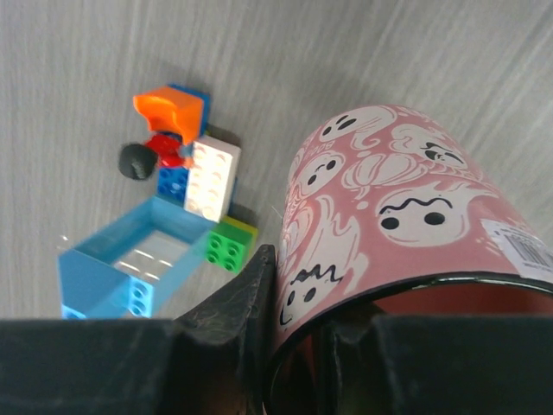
Quick one: point column 327, row 258 or point column 546, row 21, which is farther out from the camera? point column 546, row 21
Does point column 6, row 221 sit beyond the 8 inches mark from the camera? Yep.
Give me the depth of point column 143, row 188. Use inches. Number only. 14.3
Could you estimate how far point column 527, row 204 is from the camera? Use inches. Number only. 10.4
how far between point column 234, row 241 and point column 527, row 204
Use inches. Number only. 8.9
Is point column 234, row 241 nearer to the camera than point column 373, row 80, or the other way round? point column 373, row 80
